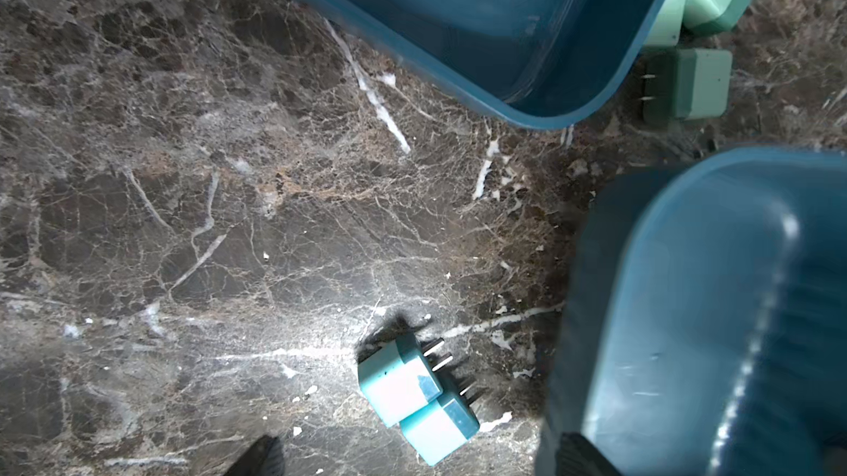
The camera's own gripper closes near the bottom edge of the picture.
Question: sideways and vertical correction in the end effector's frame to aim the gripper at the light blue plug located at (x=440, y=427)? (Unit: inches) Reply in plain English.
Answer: To center the light blue plug located at (x=440, y=427) on the tool axis, the gripper moves 0.6 in to the right and 5.0 in down.

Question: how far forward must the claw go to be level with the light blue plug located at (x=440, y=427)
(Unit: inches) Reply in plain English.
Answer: Along where the gripper points, the separation between its tips and the light blue plug located at (x=440, y=427) is 4.2 in.

